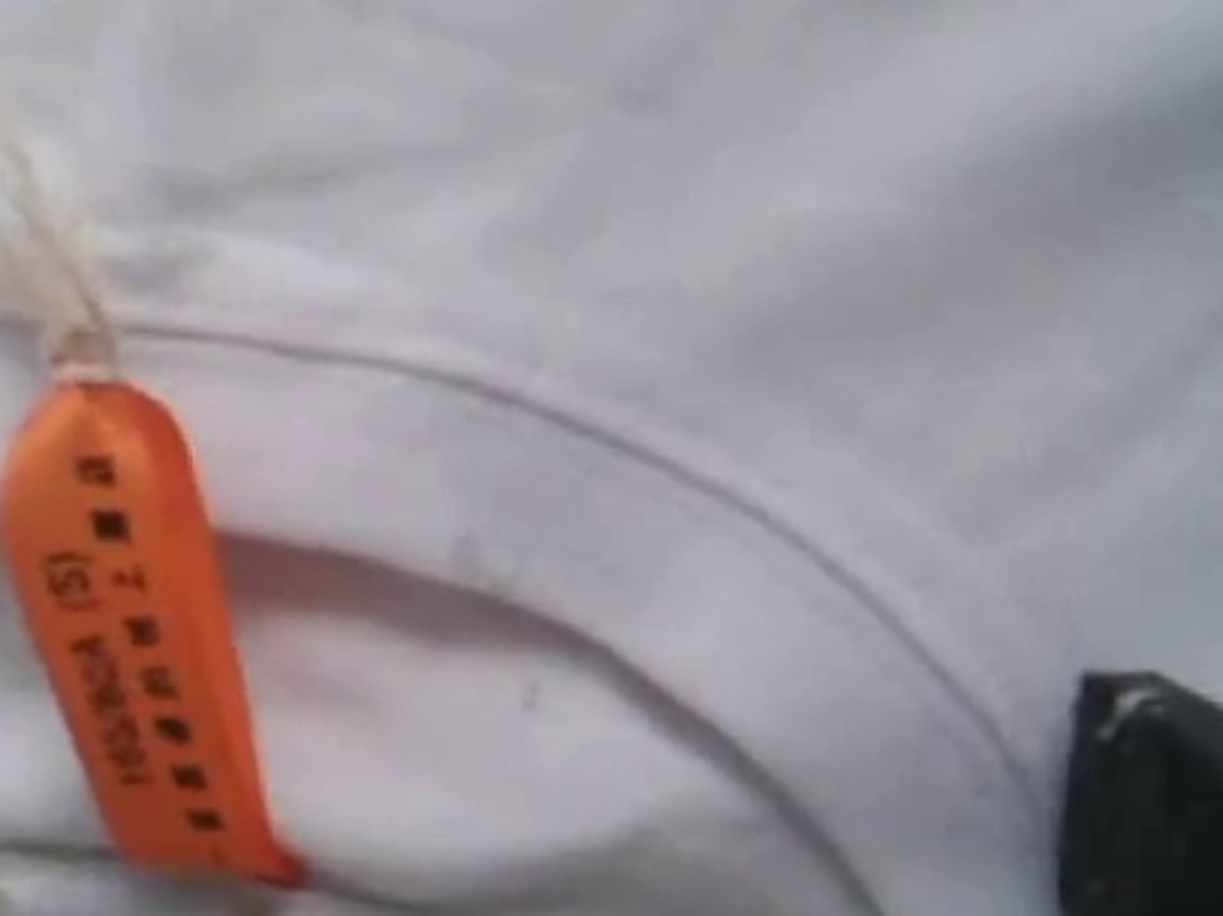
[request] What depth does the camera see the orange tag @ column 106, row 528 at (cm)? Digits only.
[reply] 12.2
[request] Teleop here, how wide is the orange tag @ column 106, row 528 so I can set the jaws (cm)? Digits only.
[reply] 1.6
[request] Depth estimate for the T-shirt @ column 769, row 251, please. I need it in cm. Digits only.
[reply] 13.2
